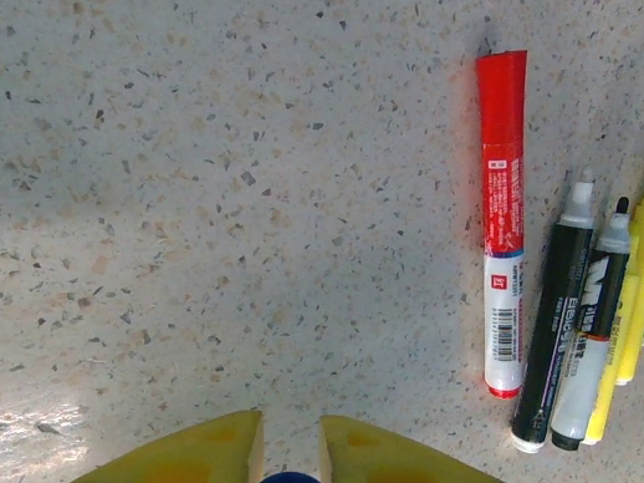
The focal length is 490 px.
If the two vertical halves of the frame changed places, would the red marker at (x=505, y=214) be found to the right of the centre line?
no
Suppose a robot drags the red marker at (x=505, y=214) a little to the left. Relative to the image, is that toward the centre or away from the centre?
toward the centre
